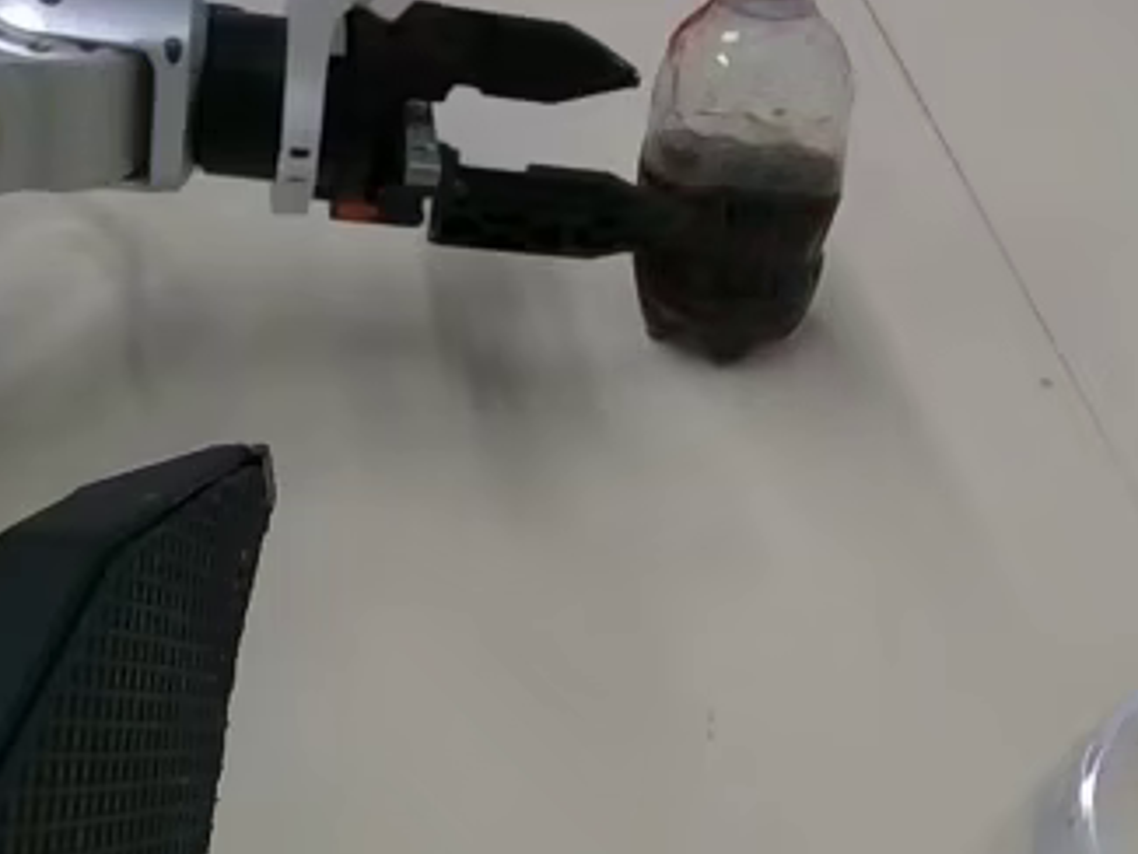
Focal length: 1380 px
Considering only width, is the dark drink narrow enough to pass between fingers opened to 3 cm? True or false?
false
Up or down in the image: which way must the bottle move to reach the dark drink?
down
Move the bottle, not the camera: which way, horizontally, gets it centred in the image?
left
